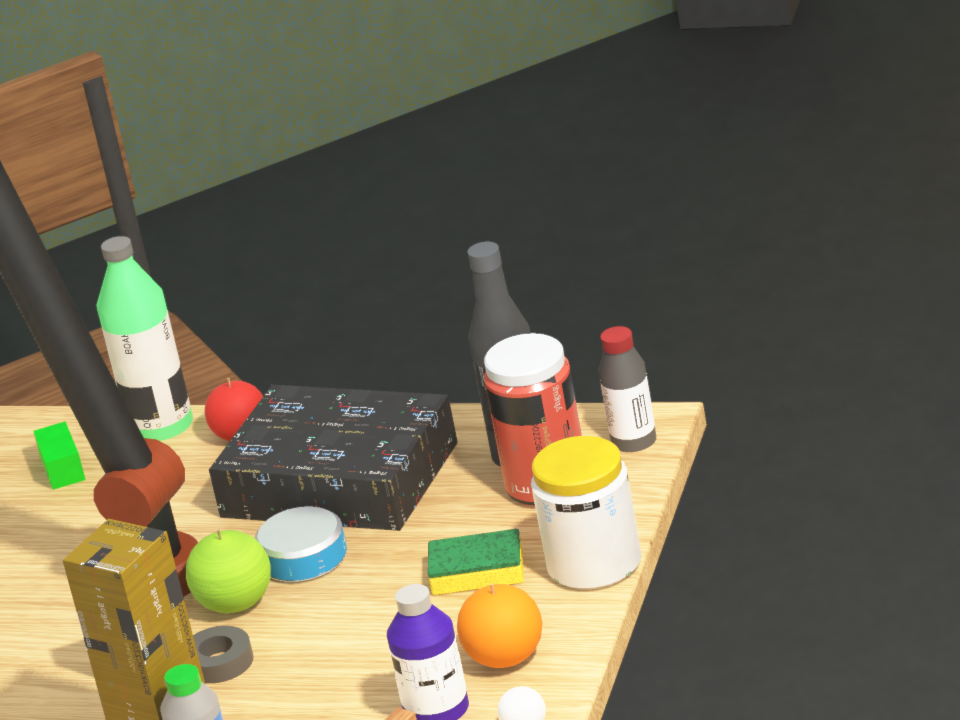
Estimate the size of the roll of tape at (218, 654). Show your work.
Physical size ≈ 4.8 cm
Edges: (199, 659), (250, 646)
Size in the image = √((250 - 199)² + (659 - 646)²) = 53 px
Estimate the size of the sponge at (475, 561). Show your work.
Physical size ≈ 8.9 cm
Edges: (428, 568), (522, 555)
Size in the image = √((522 - 428)² + (568 - 555)²) = 95 px
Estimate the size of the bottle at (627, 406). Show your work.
Physical size ≈ 12.8 cm
Edges: (614, 327), (635, 451)
Size in the image = √((635 - 614)² + (451 - 327)²) = 126 px
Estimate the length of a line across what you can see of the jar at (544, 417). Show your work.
Physical size ≈ 8.2 cm
Edges: (493, 427), (577, 411)
Size in the image = √((577 - 493)² + (427 - 411)²) = 86 px
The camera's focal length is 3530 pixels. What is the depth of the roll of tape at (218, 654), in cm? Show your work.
Depth = focal length · physical size / size in the image = 3530 · 4.8 / 53 = 319.7 cm
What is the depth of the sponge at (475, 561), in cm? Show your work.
Depth = focal length · physical size / size in the image = 3530 · 8.9 / 95 = 330.7 cm
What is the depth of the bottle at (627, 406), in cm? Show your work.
Depth = focal length · physical size / size in the image = 3530 · 12.8 / 126 = 358.6 cm
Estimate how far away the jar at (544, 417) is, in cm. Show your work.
Depth = focal length · physical size / size in the image = 3530 · 8.2 / 86 = 336.6 cm
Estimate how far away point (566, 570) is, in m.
3.243
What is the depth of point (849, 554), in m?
4.852
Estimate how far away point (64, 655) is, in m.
3.303
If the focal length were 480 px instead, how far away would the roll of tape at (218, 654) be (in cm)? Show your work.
Depth = focal length · physical size / size in the image = 480 · 4.8 / 53 = 43.5 cm
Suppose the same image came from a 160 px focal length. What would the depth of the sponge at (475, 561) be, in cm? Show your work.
Depth = focal length · physical size / size in the image = 160 · 8.9 / 95 = 15.0 cm
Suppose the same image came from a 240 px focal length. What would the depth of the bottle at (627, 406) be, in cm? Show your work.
Depth = focal length · physical size / size in the image = 240 · 12.8 / 126 = 24.4 cm
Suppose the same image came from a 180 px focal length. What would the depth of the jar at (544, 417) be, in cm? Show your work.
Depth = focal length · physical size / size in the image = 180 · 8.2 / 86 = 17.2 cm
